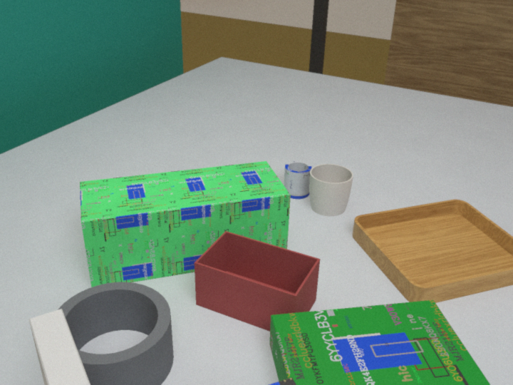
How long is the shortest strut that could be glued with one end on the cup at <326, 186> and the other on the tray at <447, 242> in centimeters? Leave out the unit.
4
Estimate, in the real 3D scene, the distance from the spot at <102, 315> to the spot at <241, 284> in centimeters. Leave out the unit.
13
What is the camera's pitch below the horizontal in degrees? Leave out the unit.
29
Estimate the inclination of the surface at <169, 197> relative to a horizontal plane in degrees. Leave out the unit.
0
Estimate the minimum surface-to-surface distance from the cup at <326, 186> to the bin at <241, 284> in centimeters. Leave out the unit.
15
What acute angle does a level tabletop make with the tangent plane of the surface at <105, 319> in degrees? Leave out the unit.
90
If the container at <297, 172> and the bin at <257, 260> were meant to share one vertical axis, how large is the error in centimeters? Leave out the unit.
23
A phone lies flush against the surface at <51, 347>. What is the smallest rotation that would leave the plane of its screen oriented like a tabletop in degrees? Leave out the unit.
0
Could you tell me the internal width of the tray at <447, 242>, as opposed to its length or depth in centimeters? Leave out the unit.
13
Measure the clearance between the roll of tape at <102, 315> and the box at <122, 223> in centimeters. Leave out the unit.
6
